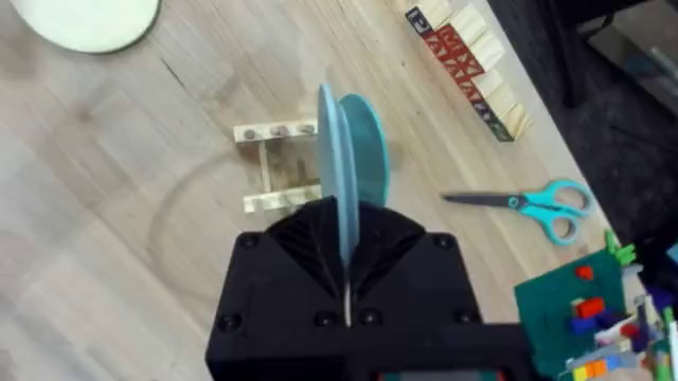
What's the camera's distance to the dish rack at <278, 167>? Answer: 39.2 centimeters
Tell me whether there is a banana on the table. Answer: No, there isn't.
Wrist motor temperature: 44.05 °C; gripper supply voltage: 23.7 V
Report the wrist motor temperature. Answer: 44.05 °C
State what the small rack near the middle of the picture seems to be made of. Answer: Wood
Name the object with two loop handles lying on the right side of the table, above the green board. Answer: It is a pair of scissors with turquoise handles.
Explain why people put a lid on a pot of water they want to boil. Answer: A lid traps heat and steam, so the water boils sooner.
